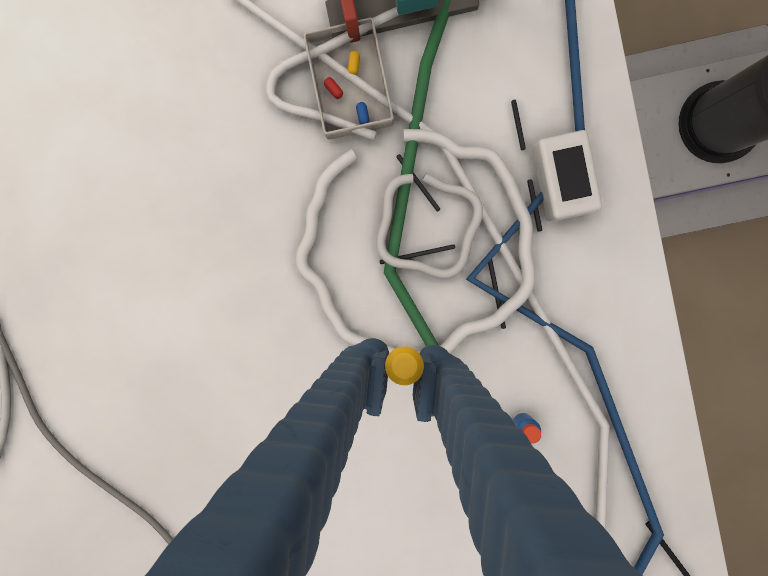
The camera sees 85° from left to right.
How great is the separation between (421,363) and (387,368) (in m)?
0.02

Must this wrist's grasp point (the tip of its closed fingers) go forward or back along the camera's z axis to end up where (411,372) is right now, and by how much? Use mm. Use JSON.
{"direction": "back", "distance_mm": 51}

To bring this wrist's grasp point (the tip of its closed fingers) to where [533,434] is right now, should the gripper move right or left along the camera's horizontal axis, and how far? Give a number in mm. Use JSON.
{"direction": "right", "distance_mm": 169}

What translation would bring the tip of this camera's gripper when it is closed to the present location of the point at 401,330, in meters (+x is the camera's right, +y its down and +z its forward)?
(0.011, -0.007, 0.252)

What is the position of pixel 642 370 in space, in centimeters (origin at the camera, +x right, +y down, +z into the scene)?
(33.4, 10.7, 53.9)

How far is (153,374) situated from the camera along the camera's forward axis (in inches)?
22.12

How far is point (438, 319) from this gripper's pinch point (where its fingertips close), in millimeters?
258

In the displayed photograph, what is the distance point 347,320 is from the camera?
0.55 m

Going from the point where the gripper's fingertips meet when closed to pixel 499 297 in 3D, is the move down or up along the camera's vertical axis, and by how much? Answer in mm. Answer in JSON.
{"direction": "up", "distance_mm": 51}

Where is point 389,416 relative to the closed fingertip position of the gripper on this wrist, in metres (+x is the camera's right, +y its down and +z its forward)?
(-0.005, 0.107, 0.256)

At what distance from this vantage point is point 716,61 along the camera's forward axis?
1113mm

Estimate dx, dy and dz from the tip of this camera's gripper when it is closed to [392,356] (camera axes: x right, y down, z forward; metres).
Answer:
(-0.007, -0.023, -0.048)

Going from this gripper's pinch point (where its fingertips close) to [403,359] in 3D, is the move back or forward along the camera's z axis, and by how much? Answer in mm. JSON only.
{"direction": "back", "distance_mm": 49}

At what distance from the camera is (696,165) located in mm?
1016

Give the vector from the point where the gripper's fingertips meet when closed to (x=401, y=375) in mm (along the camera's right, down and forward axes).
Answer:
(-2, -12, -51)

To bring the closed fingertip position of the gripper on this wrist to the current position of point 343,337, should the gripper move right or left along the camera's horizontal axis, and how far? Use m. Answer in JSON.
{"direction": "left", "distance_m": 0.064}

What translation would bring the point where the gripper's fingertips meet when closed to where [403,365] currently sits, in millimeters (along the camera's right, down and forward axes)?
(-1, -18, -50)

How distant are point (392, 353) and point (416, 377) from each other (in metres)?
0.02

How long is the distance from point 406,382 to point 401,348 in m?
0.02

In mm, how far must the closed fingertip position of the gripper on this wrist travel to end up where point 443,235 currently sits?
288
